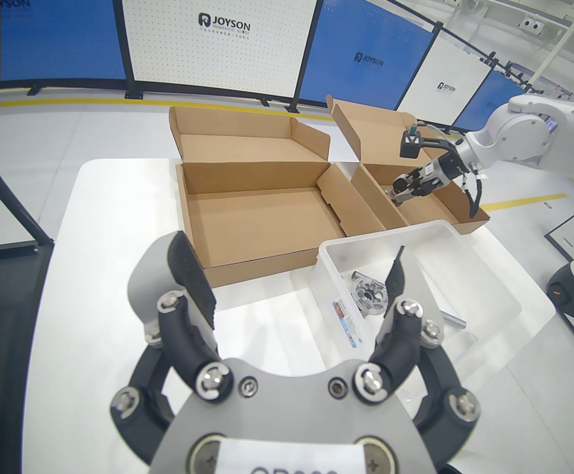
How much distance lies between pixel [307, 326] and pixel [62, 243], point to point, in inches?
15.8

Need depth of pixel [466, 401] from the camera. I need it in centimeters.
6.2

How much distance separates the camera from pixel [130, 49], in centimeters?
148.5

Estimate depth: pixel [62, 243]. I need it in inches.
12.4

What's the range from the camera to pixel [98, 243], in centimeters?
33.1

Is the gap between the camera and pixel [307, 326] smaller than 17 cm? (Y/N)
N

